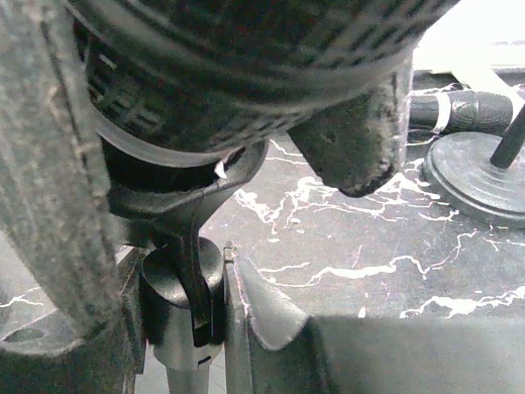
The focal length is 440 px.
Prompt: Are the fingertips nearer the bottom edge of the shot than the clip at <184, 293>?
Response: No

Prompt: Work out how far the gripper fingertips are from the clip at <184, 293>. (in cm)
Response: Approximately 4.8 centimetres

